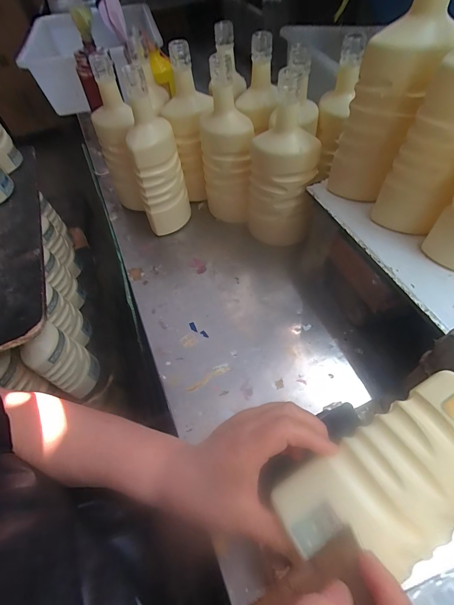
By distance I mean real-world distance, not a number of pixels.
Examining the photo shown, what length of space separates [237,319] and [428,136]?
31.5 centimetres

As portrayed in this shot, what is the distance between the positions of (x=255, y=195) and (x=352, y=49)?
0.775ft

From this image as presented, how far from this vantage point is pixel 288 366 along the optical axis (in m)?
0.43

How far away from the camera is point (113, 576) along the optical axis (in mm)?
233

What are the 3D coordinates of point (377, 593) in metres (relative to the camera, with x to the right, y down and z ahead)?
(0.079, 0.153, 0.163)

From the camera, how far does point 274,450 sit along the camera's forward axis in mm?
234

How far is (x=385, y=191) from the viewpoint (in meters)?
0.38

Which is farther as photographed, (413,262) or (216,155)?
(216,155)

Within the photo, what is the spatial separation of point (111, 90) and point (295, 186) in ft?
0.98

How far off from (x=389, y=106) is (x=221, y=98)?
243 mm

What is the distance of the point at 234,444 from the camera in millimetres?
248

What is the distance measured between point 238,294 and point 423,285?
0.843 feet

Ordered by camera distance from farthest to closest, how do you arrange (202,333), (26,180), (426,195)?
(26,180) > (202,333) > (426,195)

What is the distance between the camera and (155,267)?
54.2 centimetres

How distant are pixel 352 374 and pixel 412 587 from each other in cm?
21.1

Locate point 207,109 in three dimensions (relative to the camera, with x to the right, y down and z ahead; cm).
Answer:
(-3.1, -30.2, 48.3)

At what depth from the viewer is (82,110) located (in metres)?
0.75

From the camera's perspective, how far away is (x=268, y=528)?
0.23m

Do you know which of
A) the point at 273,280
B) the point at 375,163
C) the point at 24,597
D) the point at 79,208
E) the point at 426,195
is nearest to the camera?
the point at 24,597

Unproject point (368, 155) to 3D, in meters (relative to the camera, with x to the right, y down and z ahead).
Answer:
(0.178, -0.185, 0.388)

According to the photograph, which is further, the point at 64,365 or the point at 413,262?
the point at 64,365

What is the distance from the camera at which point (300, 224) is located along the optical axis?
522 millimetres
